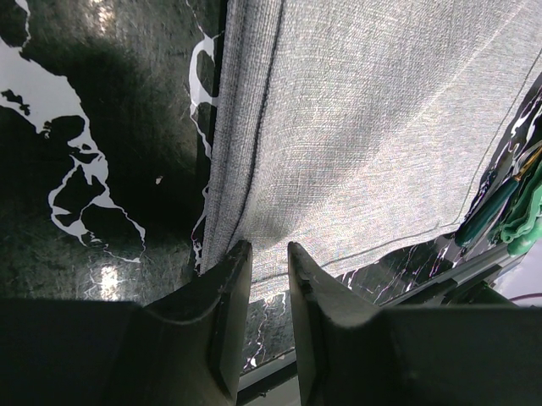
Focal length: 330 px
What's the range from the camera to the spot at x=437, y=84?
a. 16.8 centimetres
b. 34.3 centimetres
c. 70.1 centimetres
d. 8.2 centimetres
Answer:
a
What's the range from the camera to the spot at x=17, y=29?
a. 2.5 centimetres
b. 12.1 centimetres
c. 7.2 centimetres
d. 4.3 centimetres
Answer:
c
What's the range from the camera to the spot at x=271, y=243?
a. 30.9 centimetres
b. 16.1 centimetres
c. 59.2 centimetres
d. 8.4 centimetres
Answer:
b
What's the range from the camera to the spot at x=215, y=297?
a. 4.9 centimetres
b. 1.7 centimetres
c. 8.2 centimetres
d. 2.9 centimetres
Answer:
c
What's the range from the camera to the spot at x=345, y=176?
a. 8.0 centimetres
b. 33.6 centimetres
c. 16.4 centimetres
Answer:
c
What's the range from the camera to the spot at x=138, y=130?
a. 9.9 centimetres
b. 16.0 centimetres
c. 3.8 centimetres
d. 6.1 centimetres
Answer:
a
